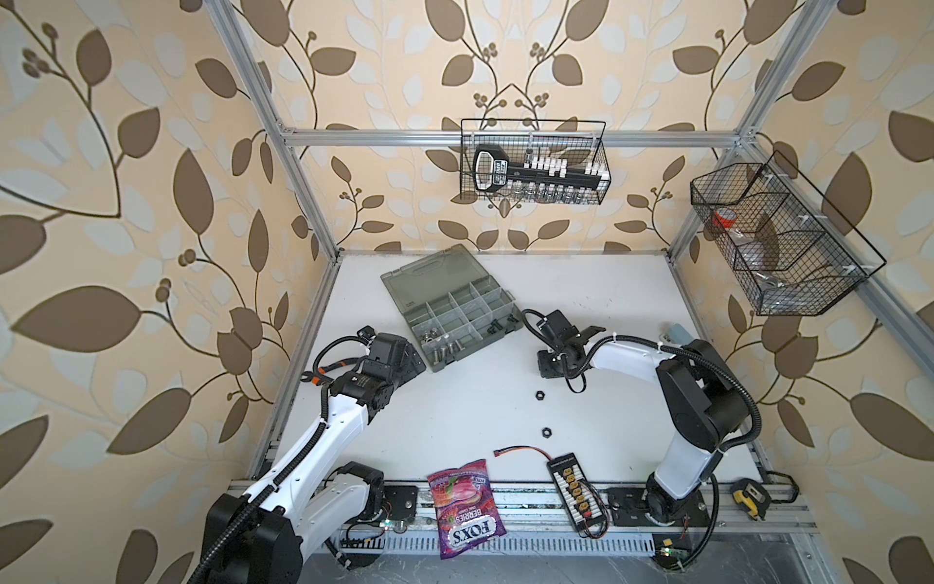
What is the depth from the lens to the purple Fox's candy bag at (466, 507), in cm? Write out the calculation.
Opposite edges: (435, 516), (496, 498)
Real span ≈ 12.8 cm
Apparent span = √((496 − 435)² + (516 − 498)²) = 64 px
Focal length ≈ 360 px
Depth = focal length × real span / apparent span = 360 × 12.8 / 64 = 72.0 cm
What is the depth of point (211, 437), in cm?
72.8
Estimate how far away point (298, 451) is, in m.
0.474
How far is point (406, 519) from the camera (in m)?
0.732
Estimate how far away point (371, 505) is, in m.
0.667
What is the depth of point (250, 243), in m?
0.843
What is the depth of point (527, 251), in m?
1.262
